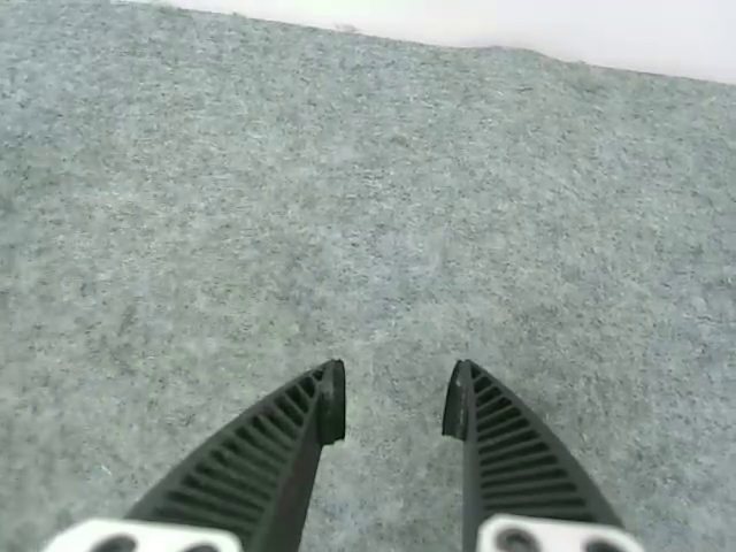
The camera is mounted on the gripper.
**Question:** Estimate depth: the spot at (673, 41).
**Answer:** Approx. 14.2 in.

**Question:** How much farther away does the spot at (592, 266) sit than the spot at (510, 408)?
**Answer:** Approx. 6.6 in.

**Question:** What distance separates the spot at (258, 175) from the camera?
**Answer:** Approx. 11.4 in.

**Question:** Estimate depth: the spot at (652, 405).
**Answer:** Approx. 9.4 in.

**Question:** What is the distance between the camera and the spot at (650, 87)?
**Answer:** Approx. 14.5 in.

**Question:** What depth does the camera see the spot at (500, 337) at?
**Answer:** Approx. 9.8 in.

